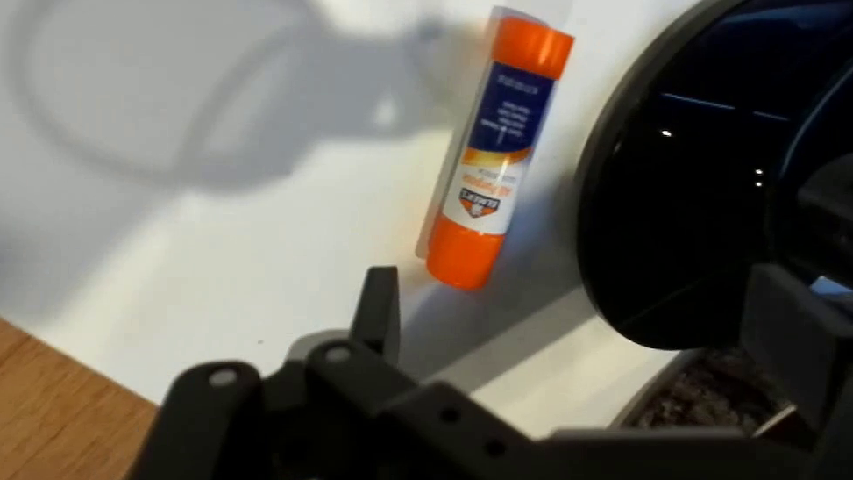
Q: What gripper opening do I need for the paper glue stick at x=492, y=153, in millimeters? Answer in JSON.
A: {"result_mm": 24}
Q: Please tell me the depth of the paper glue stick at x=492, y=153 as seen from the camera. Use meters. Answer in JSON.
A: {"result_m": 0.240}
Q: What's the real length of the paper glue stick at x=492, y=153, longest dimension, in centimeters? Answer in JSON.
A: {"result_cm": 10.4}
